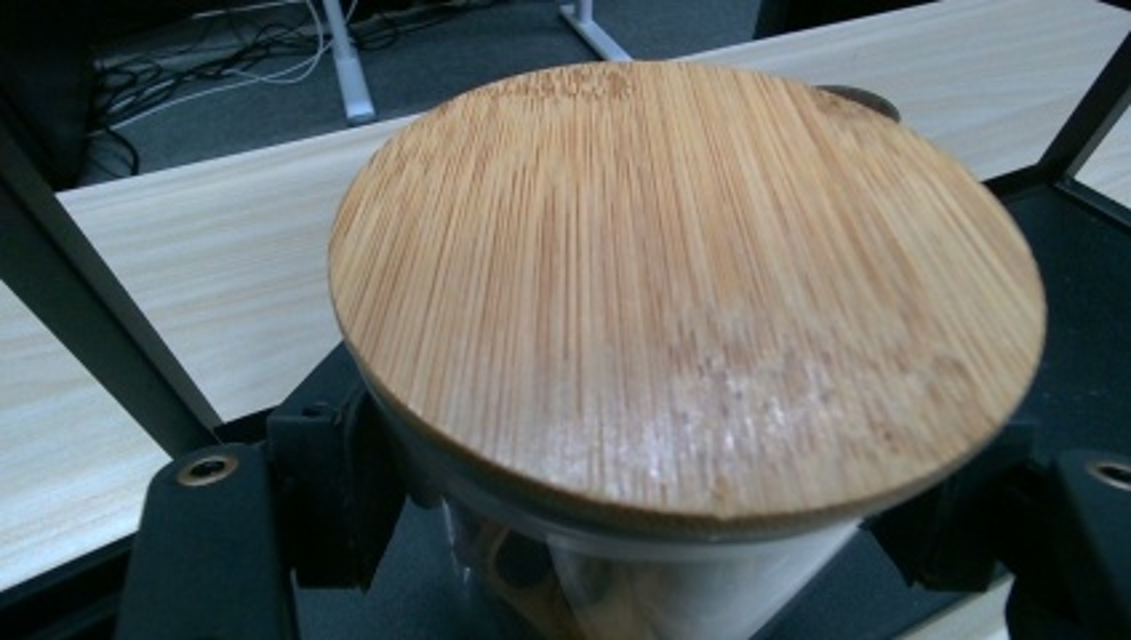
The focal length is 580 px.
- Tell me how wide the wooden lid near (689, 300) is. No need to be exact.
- 2 inches
